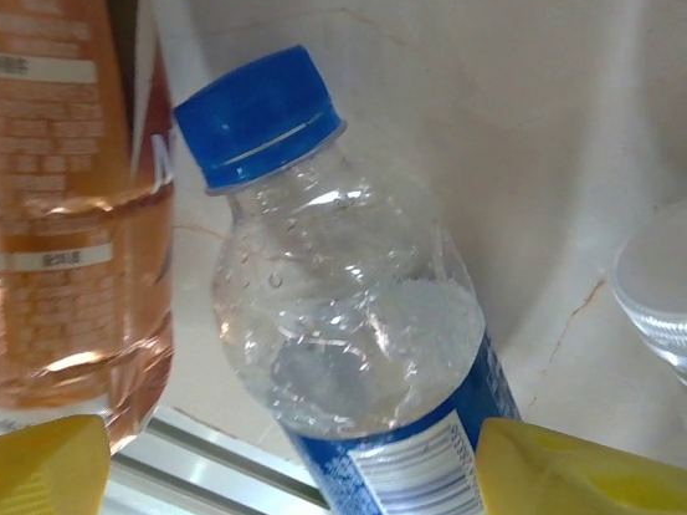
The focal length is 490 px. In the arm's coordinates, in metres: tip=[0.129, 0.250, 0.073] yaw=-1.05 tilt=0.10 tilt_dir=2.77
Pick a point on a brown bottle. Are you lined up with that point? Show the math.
Brown bottle: pixel (30, 218)
Spot straight below the gripper: (297, 407)
Gap right in the image ≈ -0.045 m
Gap up in the image ≈ 0.043 m
Image right, in the arm's axes = (cos(yaw), sin(yaw)) = (cos(-1.05), sin(-1.05)) = (0.498, -0.867)
Image up, in the arm's axes = (-sin(yaw), cos(yaw)) = (0.867, 0.498)
Move = gap right × image right + gap up × image up = -0.045 × (0.498, -0.867) + 0.043 × (0.867, 0.498) = (0.015, 0.060) m
New position = tip + move = (0.129, 0.250) + (0.015, 0.060) = (0.144, 0.310) m
Length of the move = √(0.015² + 0.060²) = 0.062 m
Lined up (within 0.02 m)? 0.062 ≥ 0.02, so no
